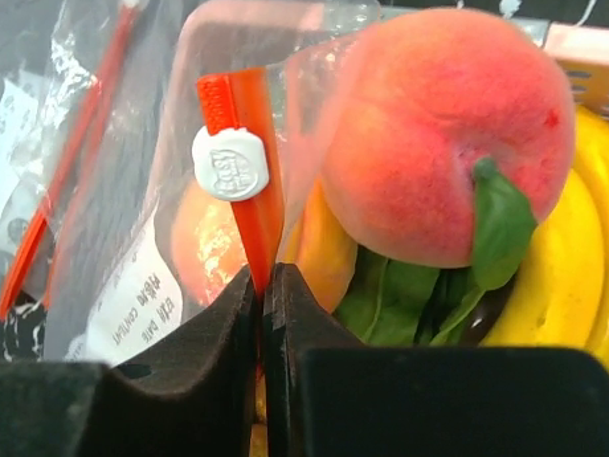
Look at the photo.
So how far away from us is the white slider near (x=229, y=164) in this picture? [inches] 4.0
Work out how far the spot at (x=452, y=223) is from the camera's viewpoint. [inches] 5.4
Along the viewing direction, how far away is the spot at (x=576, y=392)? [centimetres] 3.3
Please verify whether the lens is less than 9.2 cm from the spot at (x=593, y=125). no
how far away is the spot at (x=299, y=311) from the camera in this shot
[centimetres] 10.2
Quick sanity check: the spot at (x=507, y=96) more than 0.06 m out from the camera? yes
